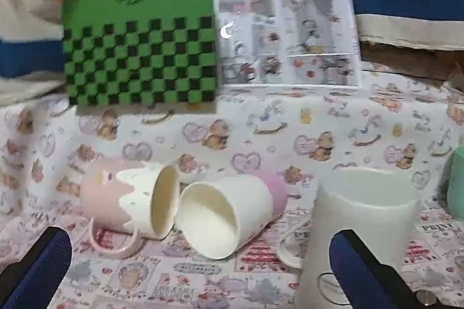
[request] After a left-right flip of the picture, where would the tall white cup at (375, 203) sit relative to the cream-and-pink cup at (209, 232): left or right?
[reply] Left
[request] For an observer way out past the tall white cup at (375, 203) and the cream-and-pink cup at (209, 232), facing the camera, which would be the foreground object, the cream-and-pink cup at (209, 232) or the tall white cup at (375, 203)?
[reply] The cream-and-pink cup
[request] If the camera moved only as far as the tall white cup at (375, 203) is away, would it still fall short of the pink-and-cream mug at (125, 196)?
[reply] Yes
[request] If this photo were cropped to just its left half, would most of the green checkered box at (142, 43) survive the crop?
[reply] Yes
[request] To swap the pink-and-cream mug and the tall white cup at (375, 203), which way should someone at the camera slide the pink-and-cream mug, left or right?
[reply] Right
